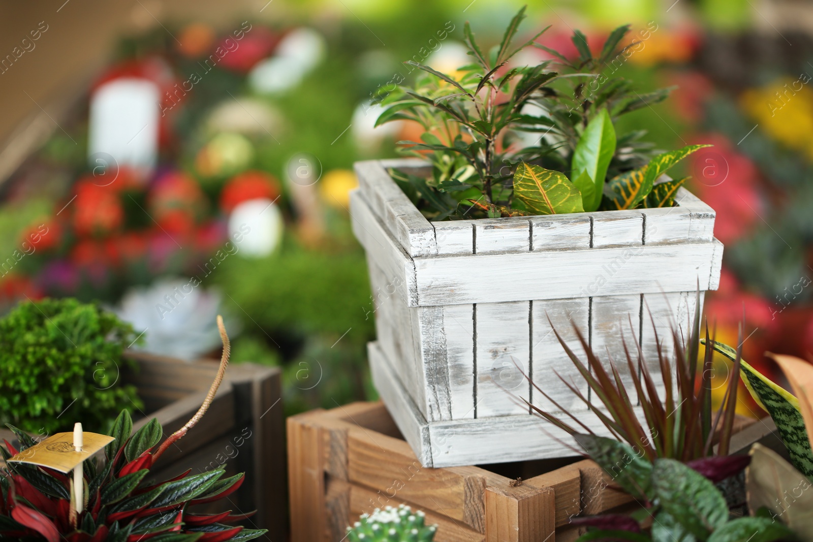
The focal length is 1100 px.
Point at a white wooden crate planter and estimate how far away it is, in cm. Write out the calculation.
Position in the image: (510, 309)
Edge pixels: (370, 348), (721, 253)
Apparent size = sqrt((721 - 370)^2 + (348 - 253)^2) = 364 px
Real size ≈ 22.0 cm
Distance from the camera = focal length * real size / apparent size = 1100 * 22.0 / 364 = 66.5 cm
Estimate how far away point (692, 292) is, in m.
0.669
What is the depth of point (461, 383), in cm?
67.5
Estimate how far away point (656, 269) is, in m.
0.656
